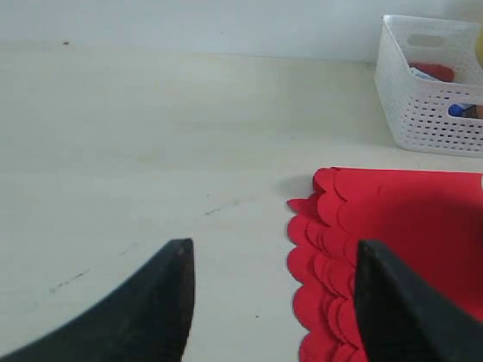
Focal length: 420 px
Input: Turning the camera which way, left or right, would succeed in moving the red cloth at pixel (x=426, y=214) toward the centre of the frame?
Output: Right.
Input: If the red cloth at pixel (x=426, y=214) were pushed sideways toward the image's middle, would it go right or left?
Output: Left.
